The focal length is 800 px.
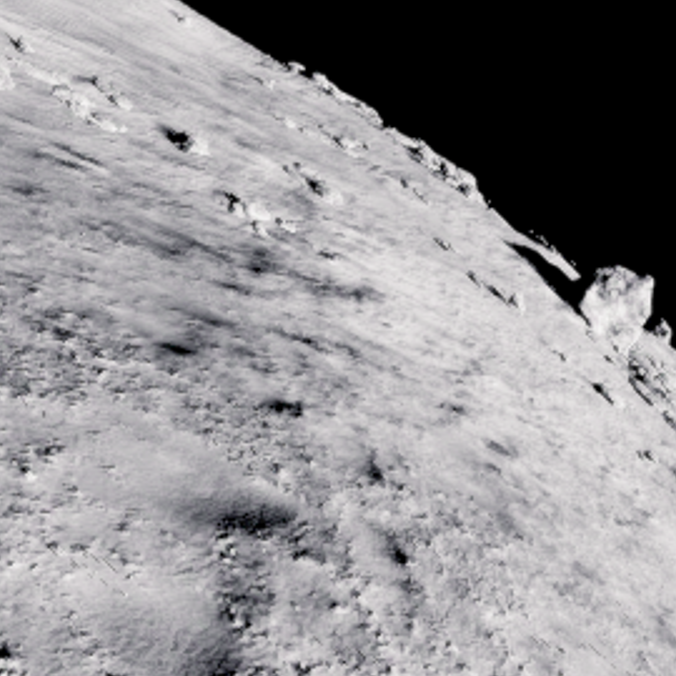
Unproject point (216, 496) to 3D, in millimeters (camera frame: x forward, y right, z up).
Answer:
(5507, -840, -1050)

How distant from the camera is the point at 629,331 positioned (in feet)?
113

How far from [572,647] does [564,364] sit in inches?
771

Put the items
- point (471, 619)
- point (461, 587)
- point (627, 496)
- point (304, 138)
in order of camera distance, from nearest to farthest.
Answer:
point (471, 619)
point (461, 587)
point (627, 496)
point (304, 138)

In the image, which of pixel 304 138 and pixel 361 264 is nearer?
pixel 361 264

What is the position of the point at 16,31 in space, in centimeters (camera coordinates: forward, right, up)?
(1895, -808, 772)

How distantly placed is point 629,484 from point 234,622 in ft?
49.1

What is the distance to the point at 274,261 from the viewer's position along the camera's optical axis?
15.2 metres

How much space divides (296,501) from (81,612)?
2523 millimetres

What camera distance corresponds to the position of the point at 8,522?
4.04 metres

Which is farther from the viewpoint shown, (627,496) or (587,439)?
(587,439)

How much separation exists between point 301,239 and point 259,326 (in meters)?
8.54

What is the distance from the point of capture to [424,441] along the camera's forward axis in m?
9.90

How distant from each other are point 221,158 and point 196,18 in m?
26.7

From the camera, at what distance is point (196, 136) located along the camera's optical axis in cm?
1938

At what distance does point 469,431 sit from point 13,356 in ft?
25.6

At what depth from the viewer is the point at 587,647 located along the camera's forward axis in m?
7.27

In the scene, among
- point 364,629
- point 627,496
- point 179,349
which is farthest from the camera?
point 627,496

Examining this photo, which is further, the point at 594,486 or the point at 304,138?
the point at 304,138

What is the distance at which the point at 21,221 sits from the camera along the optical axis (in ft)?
28.5

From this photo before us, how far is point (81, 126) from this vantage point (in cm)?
1589

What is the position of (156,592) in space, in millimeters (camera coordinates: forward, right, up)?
(4249, -957, -1298)

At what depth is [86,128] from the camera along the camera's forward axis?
52.3 feet
